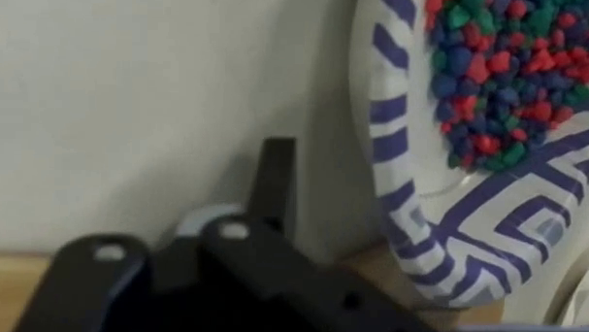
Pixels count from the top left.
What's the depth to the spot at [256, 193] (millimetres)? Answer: 133 mm
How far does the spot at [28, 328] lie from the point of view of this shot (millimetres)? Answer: 97 mm
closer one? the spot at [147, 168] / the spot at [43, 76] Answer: the spot at [43, 76]
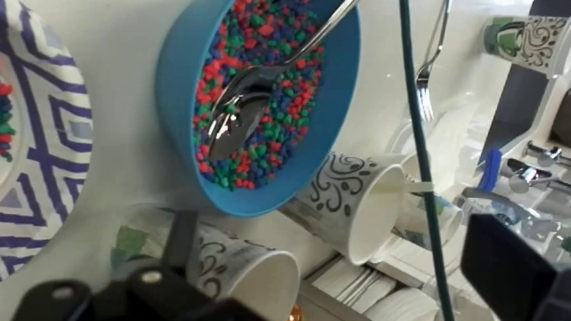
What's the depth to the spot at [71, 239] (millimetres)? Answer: 306 mm
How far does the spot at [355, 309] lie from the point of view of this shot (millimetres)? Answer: 563 mm
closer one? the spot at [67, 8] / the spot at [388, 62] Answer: the spot at [67, 8]
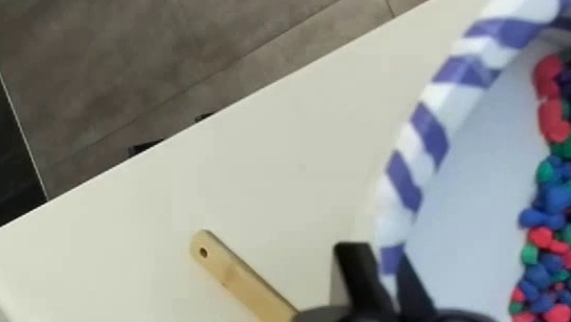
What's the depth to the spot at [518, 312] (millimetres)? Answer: 220 mm
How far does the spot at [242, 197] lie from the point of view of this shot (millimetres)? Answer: 534 mm
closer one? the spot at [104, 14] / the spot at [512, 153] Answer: the spot at [512, 153]
